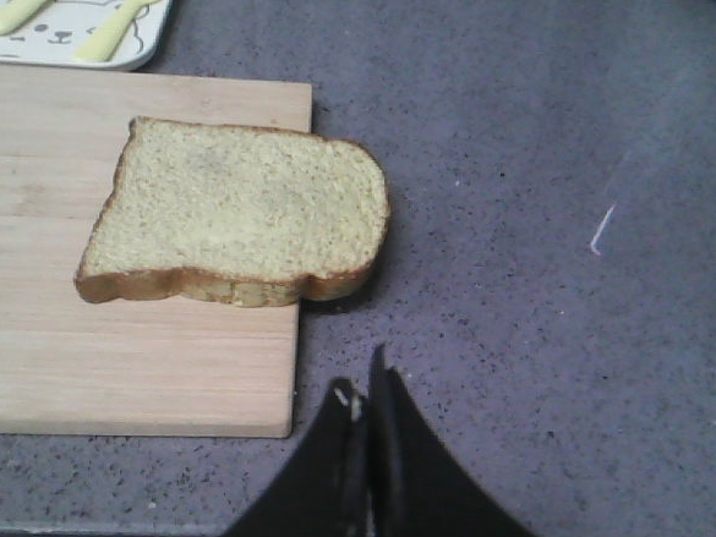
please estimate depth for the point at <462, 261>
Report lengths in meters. 0.335 m
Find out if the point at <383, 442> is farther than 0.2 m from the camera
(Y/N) N
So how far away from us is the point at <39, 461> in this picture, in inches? 9.9 in
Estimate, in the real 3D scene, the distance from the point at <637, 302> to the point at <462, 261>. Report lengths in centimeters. 9.5 cm
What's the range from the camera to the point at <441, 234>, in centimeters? 34.6 cm
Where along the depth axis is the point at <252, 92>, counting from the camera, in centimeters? 38.6 cm
